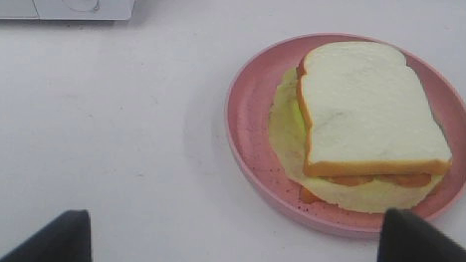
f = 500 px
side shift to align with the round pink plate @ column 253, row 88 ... 2.2 centimetres right
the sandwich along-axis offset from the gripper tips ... 24.2 centimetres
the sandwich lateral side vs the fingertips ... Right
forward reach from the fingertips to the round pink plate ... 33.6 centimetres
